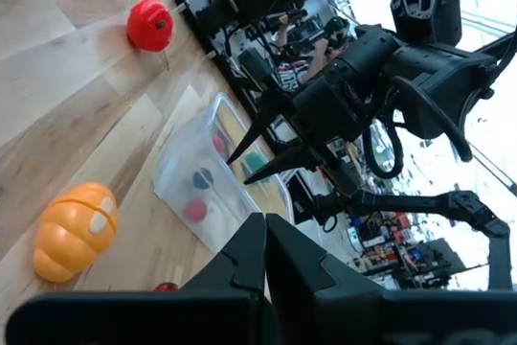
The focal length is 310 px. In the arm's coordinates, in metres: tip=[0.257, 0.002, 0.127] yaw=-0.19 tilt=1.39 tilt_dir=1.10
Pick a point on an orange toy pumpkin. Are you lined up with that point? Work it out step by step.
Orange toy pumpkin: pixel (78, 220)
Going straight down, the gripper lands at: (20, 330)
Gap right in the picture ≈ -0.011 m (as if seen from straight overhead; perspective puts the point's pixel right of the landing spot)
Gap up in the picture ≈ 0.054 m
Picture right, in the arm's axes = (cos(yaw), sin(yaw)) = (cos(-0.19), sin(-0.19)) = (0.982, -0.189)
Picture up, in the arm's axes = (-sin(yaw), cos(yaw)) = (0.189, 0.982)
Move = gap right × picture right + gap up × picture up = -0.011 × (0.982, -0.189) + 0.054 × (0.189, 0.982) = (-0.001, 0.055) m
Target = tip + move = (0.257, 0.002) + (-0.001, 0.055) = (0.256, 0.057) m
Length of the move = √((-0.001)² + 0.055²) = 0.055 m
Lined up (within 0.02 m)? 0.055 ≥ 0.02, so no
